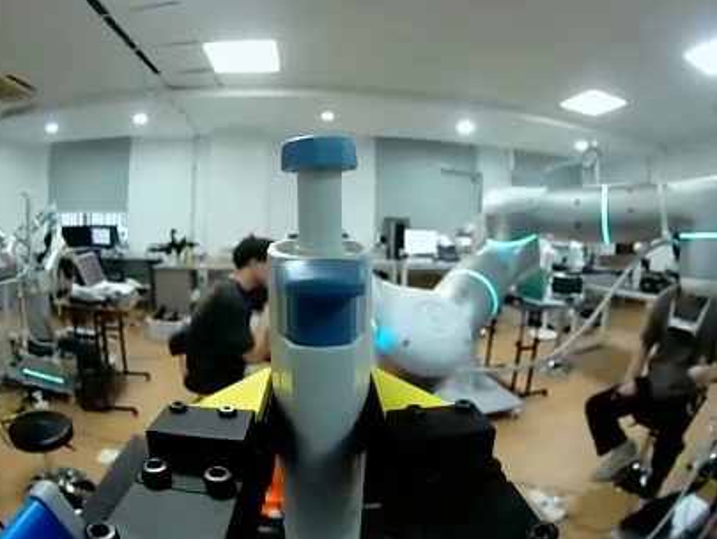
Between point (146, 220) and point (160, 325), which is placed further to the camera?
point (146, 220)

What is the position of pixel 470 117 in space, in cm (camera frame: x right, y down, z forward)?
(141.2, -181.7, 422.5)

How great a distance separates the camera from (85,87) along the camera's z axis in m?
2.739

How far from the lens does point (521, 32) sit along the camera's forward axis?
7.145 feet

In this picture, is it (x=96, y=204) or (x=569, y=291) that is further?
(x=96, y=204)

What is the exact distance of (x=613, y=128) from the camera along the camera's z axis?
4.142m

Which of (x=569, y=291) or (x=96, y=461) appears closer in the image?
(x=96, y=461)

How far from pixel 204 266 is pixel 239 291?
228.7cm

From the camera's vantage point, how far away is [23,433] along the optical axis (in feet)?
3.175

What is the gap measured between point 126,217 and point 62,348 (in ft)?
9.909

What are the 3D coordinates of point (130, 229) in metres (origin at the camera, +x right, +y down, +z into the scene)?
(-3.161, -0.499, 4.525)

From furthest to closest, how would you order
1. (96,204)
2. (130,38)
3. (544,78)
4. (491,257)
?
(96,204) > (544,78) > (130,38) > (491,257)

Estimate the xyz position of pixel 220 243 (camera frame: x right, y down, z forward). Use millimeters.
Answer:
(-1825, -322, 4751)

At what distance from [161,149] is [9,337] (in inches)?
130.25

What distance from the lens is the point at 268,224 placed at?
486.3 centimetres

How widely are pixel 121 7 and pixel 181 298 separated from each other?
9.416 feet

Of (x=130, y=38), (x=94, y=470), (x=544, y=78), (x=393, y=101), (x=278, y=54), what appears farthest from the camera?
(x=393, y=101)

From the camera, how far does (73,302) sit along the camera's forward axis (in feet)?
5.765

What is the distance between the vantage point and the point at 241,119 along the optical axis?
4283mm

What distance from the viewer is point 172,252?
4.077 metres

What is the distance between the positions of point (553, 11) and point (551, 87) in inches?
59.32

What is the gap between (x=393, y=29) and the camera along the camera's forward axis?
2.323 meters

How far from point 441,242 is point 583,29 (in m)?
3.833
